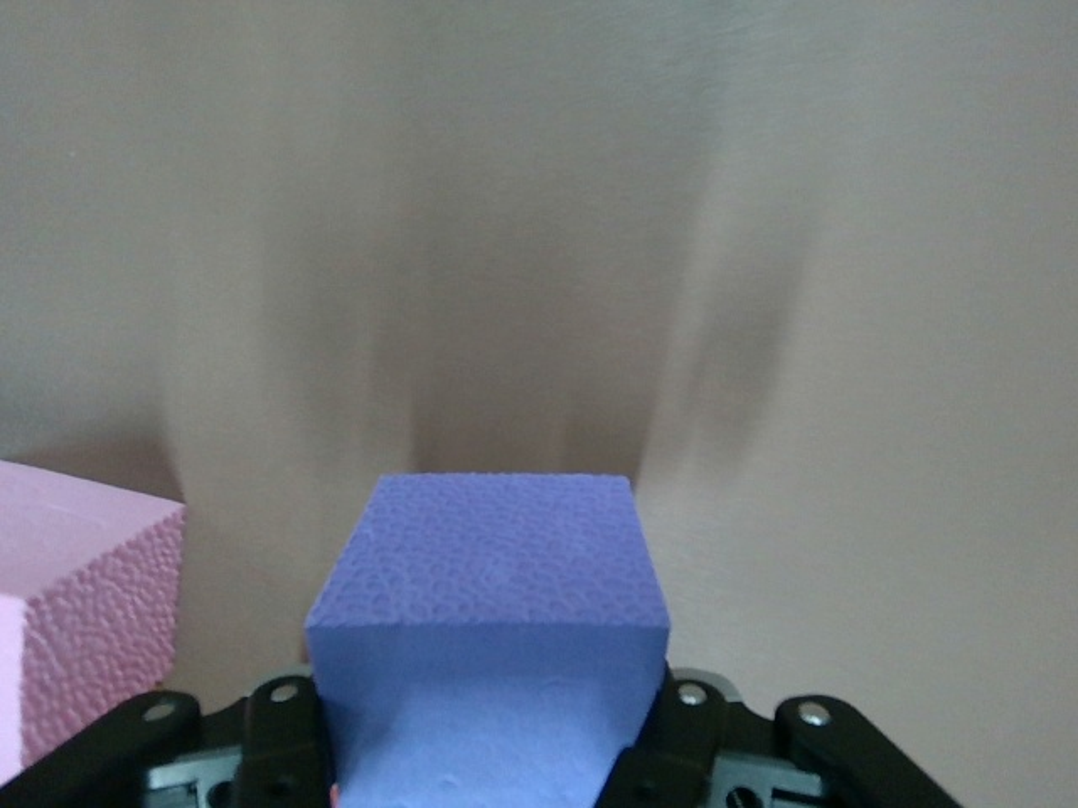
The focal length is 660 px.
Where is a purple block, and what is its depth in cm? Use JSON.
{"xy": [489, 623], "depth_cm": 10.6}
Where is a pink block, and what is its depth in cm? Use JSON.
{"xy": [88, 547], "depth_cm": 17.0}
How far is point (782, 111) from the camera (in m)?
0.165
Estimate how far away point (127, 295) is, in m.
0.189
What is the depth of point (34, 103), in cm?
17.8
